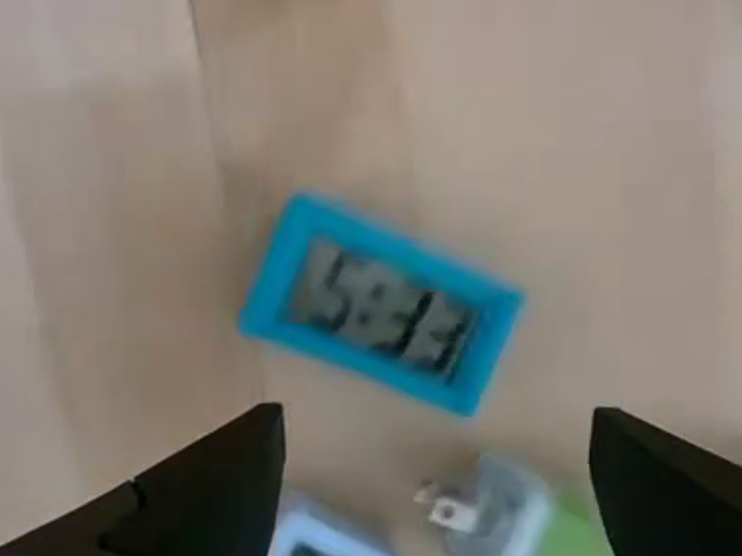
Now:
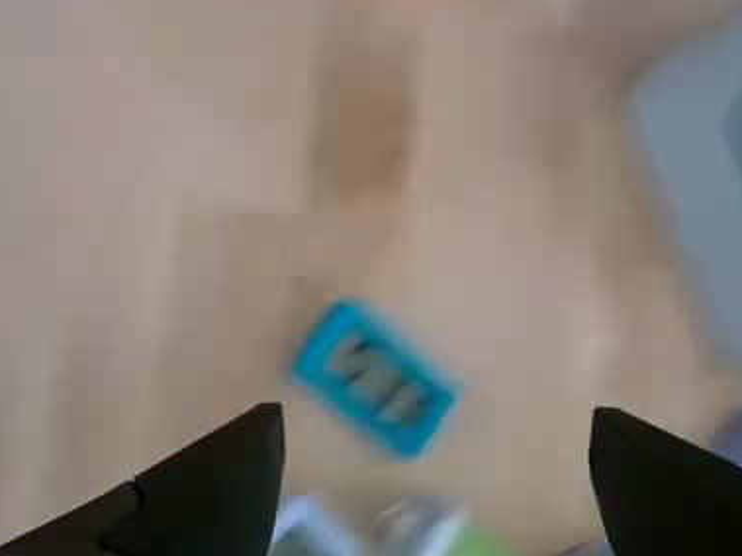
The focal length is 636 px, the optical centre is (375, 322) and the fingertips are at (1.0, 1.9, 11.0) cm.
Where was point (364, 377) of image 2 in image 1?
[357, 314]
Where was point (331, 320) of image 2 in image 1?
[285, 231]
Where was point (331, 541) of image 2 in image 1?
[361, 555]
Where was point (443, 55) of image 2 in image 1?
out of view
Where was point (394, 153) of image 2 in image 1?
out of view
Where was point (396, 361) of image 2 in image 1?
[401, 269]
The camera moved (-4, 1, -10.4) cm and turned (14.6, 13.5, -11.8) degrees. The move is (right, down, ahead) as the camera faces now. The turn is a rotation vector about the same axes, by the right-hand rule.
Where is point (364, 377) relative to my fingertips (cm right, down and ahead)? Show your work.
In image 1: (357, 314)
Lens distortion: small
Without the rotation = (357, 314) rotated by (-14.6, -13.5, 11.8) degrees = (185, 461)
Disparity in x = 185 - 364 = -179 px
Pixels from centre = 185 - 375 = -190 px
Depth = (focal length · move right - pixels from centre · move ahead) / disparity = (636 · (-4) - (-190) · (-10.4)) / (-179) = (-2544 - 1976) / (-179) = -4520 / (-179) = 25.3 cm
Right of the camera = (x - centre x) · depth / focal length = (364 - 375) · 25.3 / 636 = -0.4 cm
Down from the camera = (y - centre y) · depth / focal length = (377 - 322) · 25.3 / 636 = 2.2 cm
From the fingertips = (right, down, depth) - fingertips = (-0.4, 2.2, 25.3) - (1.0, 1.9, 11.0) = (-1.4, 0.3, 14.3) cm
Between the fingers? no
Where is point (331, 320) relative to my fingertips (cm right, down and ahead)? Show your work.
In image 1: (285, 231)
Lens distortion: small
Without the rotation = (285, 231) rotated by (-14.6, -13.5, 11.8) degrees = (131, 359)
Disparity in x = 131 - 331 = -200 px
Pixels from centre = 131 - 375 = -244 px
Depth = (focal length · move right - pixels from centre · move ahead) / disparity = (636 · (-4) - (-244) · (-10.4)) / (-200) = (-2544 - 2537.6) / (-200) = -5081.6 / (-200) = 25.4 cm
Right of the camera = (x - centre x) · depth / focal length = (331 - 375) · 25.4 / 636 = -1.8 cm
Down from the camera = (y - centre y) · depth / focal length = (320 - 322) · 25.4 / 636 = -0.1 cm
From the fingertips = (right, down, depth) - fingertips = (-1.8, -0.1, 25.4) - (1.0, 1.9, 11.0) = (-2.8, -2.0, 14.4) cm
Between the fingers? no
